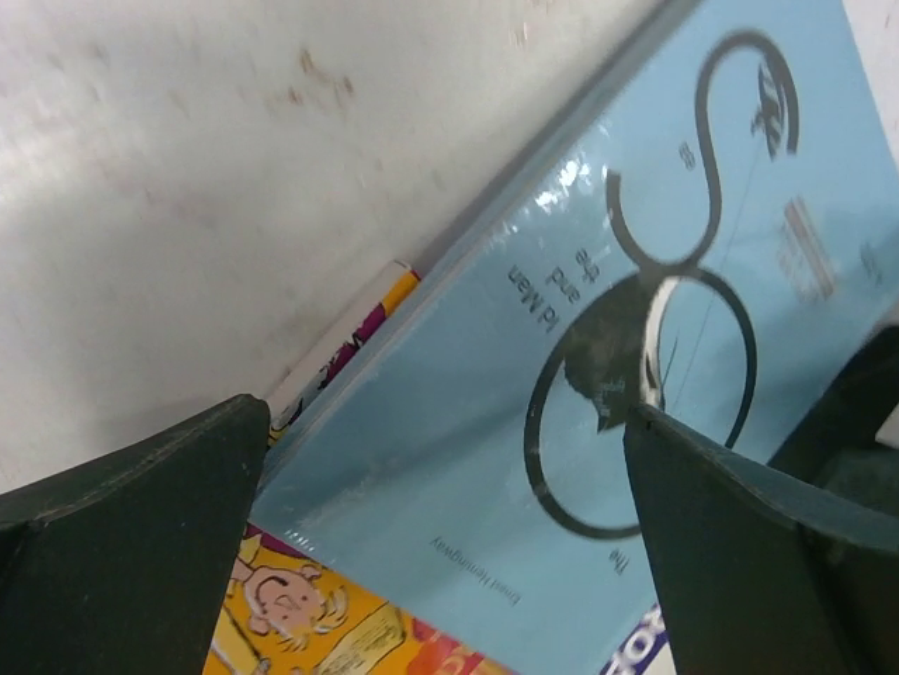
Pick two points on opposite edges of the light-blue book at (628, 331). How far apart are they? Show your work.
Actual size ≈ 21.7 cm
Edge pixels: (399, 604), (859, 58)
Size in the image = √((859 − 399)² + (604 − 58)²) = 714 px
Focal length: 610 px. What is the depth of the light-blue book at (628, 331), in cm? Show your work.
Distance from the camera = focal length × actual size ÷ size in the image = 610 × 21.7 ÷ 714 = 18.5 cm
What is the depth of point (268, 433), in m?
0.16
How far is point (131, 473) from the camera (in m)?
0.09
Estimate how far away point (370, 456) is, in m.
0.15
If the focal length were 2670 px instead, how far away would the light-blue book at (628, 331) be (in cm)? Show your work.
Distance from the camera = focal length × actual size ÷ size in the image = 2670 × 21.7 ÷ 714 = 81.1 cm
